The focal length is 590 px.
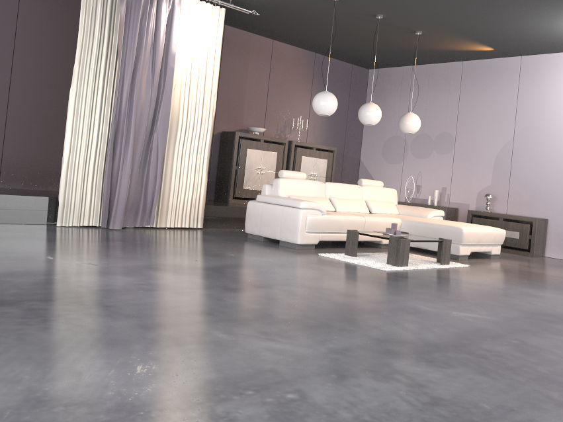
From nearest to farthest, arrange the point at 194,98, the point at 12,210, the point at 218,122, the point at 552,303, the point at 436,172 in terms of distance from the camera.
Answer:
the point at 552,303, the point at 12,210, the point at 194,98, the point at 218,122, the point at 436,172

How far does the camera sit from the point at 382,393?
225 centimetres

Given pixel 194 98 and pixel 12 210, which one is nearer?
pixel 12 210

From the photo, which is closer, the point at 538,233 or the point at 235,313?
the point at 235,313

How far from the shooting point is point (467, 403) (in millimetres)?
2235

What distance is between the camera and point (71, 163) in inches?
247

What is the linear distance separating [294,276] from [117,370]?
2.55 m

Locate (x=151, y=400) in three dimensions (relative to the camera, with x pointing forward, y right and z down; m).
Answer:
(1.95, -0.42, 0.61)

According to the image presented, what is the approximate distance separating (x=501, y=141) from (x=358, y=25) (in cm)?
299

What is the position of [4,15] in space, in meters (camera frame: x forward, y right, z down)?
(6.67, -3.24, -2.28)

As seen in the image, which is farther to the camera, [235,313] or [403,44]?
[403,44]

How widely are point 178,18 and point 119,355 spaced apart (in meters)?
5.25

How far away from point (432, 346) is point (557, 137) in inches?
262

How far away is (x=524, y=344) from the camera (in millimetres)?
3225

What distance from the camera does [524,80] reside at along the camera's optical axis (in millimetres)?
8888

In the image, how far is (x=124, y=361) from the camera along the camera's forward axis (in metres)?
2.29

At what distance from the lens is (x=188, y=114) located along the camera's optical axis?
283 inches

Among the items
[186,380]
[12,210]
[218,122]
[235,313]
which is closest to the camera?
[186,380]

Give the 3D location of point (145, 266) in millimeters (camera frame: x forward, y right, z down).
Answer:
(4413, -1014, 411)

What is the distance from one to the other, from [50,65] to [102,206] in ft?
6.60

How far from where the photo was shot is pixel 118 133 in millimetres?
6440

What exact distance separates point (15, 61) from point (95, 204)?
2.05 meters

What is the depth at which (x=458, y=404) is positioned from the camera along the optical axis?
2219mm
